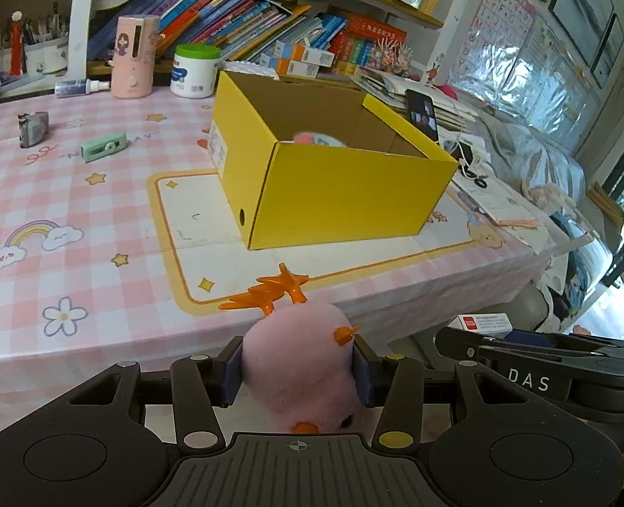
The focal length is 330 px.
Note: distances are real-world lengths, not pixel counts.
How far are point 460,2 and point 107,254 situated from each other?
42.59 inches

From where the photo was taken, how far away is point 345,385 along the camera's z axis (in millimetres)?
116

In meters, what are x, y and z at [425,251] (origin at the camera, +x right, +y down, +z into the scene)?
(0.149, -0.003, 0.422)

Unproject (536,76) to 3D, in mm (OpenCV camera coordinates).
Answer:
(1425, -1125, 1531)

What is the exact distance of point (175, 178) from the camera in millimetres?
376

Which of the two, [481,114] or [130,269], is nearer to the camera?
[130,269]

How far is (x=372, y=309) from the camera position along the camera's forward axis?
0.358 m

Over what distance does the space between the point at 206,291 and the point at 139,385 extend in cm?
19.8

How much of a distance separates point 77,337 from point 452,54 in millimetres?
1603

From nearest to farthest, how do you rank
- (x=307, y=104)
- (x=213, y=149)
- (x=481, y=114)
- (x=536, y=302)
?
(x=213, y=149)
(x=307, y=104)
(x=536, y=302)
(x=481, y=114)

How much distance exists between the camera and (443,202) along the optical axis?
1.827ft

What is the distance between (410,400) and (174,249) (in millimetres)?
273

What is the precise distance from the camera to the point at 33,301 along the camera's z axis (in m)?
0.203

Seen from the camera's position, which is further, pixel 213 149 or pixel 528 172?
pixel 528 172

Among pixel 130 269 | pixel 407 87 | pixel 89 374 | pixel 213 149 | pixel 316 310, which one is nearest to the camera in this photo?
pixel 316 310

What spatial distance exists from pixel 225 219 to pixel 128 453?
1.030ft

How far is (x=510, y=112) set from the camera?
5.599 feet

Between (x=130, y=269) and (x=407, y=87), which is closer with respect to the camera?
(x=130, y=269)

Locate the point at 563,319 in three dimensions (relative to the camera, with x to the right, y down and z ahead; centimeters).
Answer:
(102.8, 26.0, 105.8)

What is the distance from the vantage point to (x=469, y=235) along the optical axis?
501 millimetres

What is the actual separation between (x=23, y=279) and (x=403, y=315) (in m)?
0.431

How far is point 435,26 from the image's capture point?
782 millimetres

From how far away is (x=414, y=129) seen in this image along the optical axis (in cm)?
41.6
